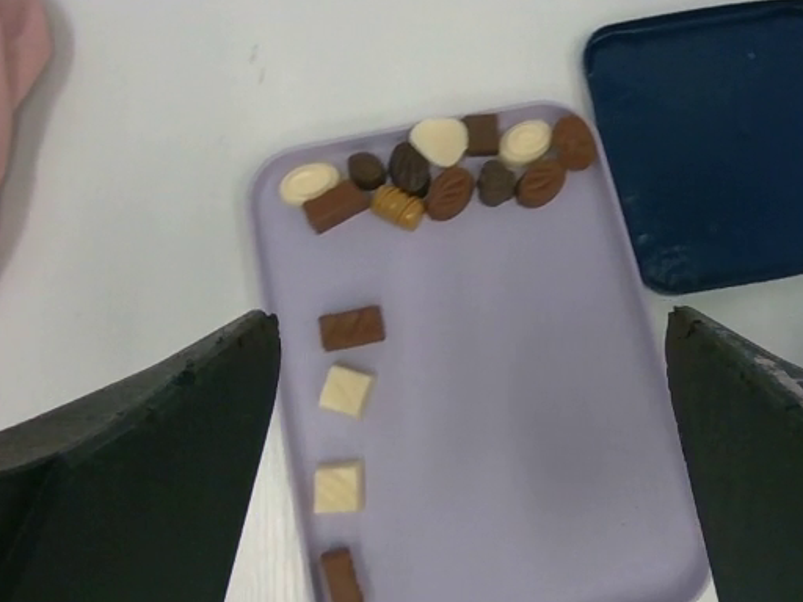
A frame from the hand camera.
Which direction should the cream square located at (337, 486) be nudged, right or left, to bring it sideways toward the blue lid in the picture? right
Looking through the camera, which side of the blue lid does the cream square sit on, left or right? left
If each object's y is its pixel distance from the top edge of the image, which is farther from zero, the brown bar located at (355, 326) or the cream square? the cream square
Sorting the cream square and the blue lid by pixel row counted from the top, largest first, which ends up first in the list: the cream square or the blue lid? the cream square
